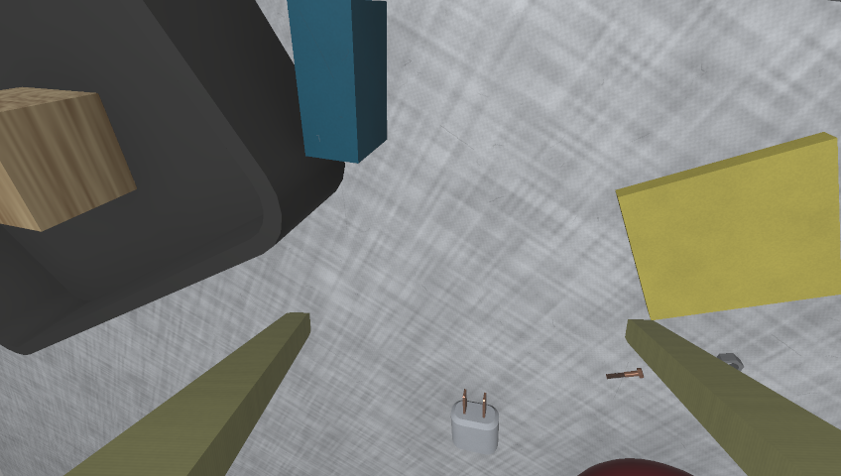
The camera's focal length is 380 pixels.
how far left or right do the fingers have to go to be in line with the bin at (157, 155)
Roughly is fine. Answer in a sentence. -> For the fingers to line up with the bin, the hand should shift 7 in to the left.
how far left or right do the fingers have to go to be in line with the nut
Roughly is fine. Answer in a sentence. -> For the fingers to line up with the nut, the hand should shift 5 in to the right.
how far left or right do the fingers have to go to be in line with the point at (356, 428)
Roughly is fine. Answer in a sentence. -> For the fingers to line up with the point at (356, 428), the hand should shift 3 in to the left.
how far left or right do the fingers have to go to be in line with the block @ (57, 157)
Roughly is fine. Answer in a sentence. -> For the fingers to line up with the block @ (57, 157), the hand should shift 8 in to the left.
